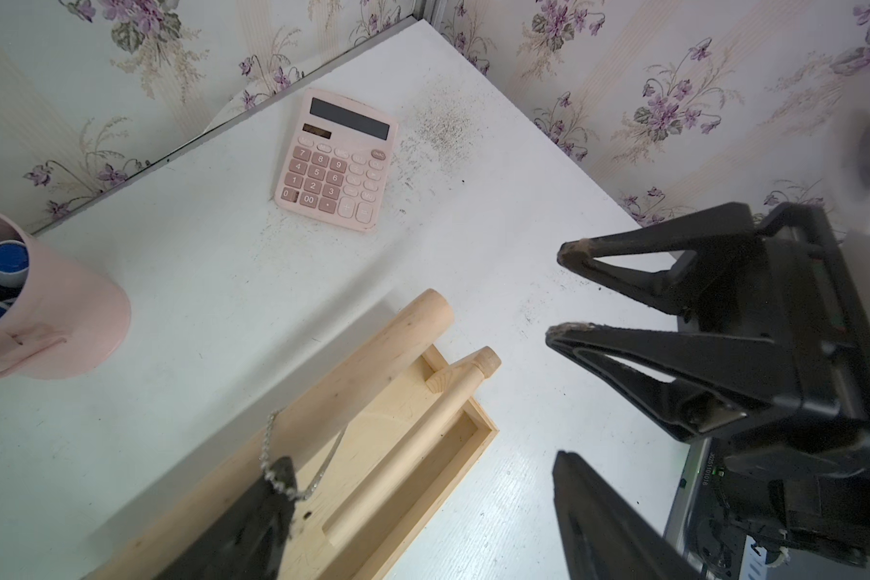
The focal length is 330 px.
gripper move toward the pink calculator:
left 113 mm, up 37 mm, forward 357 mm
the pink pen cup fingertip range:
300 mm
